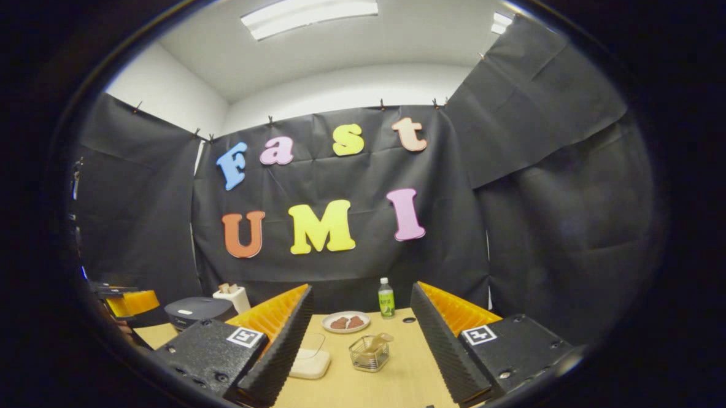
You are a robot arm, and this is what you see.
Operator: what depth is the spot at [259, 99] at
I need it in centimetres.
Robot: Close to 198.7 centimetres.
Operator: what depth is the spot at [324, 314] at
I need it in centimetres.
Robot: Close to 88.3 centimetres.
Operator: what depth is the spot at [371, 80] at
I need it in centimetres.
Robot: Close to 182.7 centimetres.
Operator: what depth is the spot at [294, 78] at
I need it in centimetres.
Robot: Close to 200.1 centimetres.
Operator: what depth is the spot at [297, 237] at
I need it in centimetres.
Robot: Close to 104.3 centimetres.
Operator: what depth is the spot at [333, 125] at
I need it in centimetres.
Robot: Close to 124.2 centimetres.
